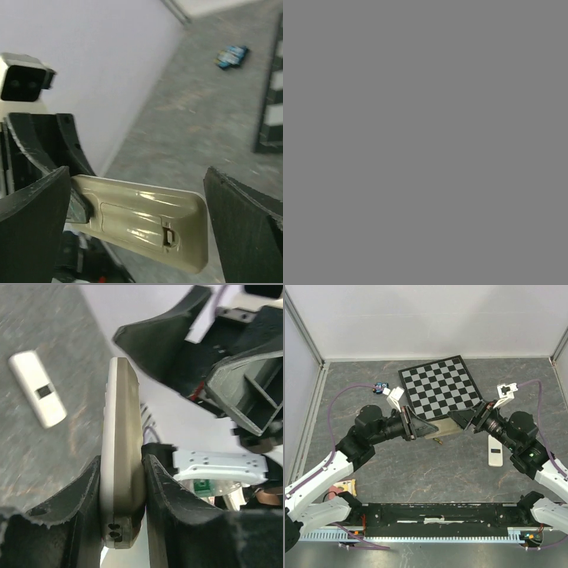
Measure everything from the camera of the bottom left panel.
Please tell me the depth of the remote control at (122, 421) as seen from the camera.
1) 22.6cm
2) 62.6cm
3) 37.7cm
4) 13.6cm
4
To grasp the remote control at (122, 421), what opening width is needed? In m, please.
0.020m
